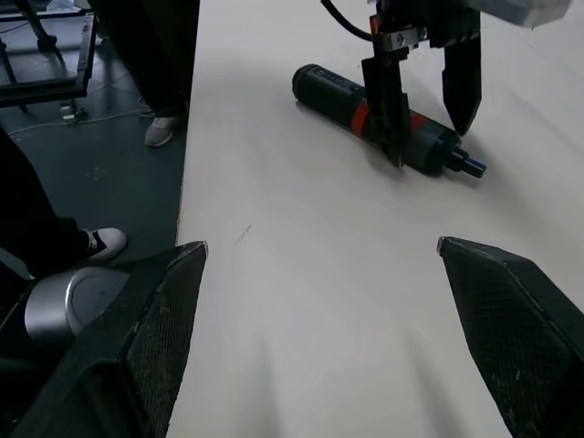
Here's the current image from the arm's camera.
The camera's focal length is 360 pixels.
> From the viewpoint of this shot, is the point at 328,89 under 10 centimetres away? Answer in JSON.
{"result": false}
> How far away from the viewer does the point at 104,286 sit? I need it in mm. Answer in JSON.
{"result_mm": 356}
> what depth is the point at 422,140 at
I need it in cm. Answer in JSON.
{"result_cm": 25.2}
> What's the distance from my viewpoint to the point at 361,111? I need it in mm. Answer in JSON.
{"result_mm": 277}
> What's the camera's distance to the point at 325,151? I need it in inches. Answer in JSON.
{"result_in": 11.2}
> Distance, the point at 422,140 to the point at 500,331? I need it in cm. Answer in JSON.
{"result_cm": 20.2}
